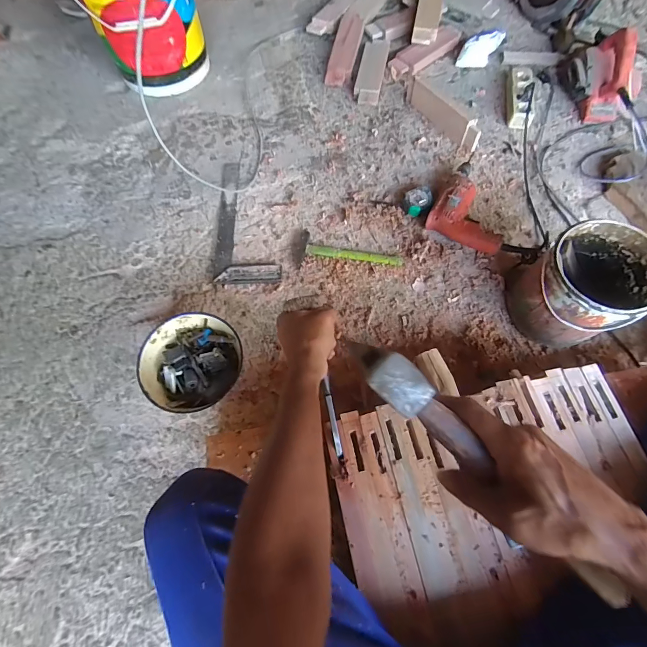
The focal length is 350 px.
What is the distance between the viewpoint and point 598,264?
0.68 m

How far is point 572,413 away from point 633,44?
909mm

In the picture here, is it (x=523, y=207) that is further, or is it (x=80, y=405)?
(x=523, y=207)

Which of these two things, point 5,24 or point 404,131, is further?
point 5,24

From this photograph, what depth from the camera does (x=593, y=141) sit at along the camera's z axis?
2.998ft

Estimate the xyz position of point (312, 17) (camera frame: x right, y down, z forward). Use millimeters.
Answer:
(-37, -991, 1134)

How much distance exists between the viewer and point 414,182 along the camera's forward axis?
0.87m

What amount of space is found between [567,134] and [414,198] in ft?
1.61

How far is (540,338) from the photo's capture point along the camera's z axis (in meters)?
0.71

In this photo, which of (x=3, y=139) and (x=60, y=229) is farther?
(x=3, y=139)

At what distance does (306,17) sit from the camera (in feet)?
3.82

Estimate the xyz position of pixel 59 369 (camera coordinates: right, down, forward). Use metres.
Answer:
(-0.539, 0.095, 0.714)

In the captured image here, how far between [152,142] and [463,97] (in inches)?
34.71

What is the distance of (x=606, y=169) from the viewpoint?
848mm

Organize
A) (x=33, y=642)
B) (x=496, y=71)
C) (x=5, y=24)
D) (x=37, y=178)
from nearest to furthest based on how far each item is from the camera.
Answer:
(x=33, y=642), (x=37, y=178), (x=496, y=71), (x=5, y=24)

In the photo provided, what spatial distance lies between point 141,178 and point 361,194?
0.58 meters

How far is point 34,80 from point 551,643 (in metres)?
1.76

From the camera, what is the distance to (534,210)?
0.84 metres

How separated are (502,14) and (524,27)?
8.5 centimetres

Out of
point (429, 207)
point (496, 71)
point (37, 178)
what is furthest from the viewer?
point (496, 71)

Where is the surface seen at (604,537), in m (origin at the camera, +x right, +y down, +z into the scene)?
(0.179, 0.137, 0.223)

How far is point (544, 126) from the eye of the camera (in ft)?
3.06

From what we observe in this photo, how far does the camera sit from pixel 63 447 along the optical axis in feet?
2.15
